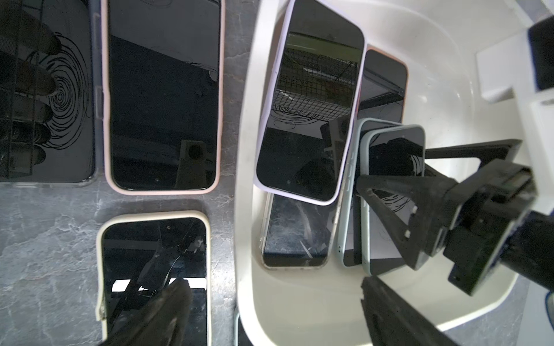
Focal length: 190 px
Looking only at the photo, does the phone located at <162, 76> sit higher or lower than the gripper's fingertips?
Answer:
Higher.
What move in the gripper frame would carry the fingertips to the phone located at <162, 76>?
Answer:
Left 0.081 m, up 0.085 m and forward 0.092 m.
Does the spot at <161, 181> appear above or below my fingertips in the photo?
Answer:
Above.
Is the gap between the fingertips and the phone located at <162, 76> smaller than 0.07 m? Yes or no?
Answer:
No.
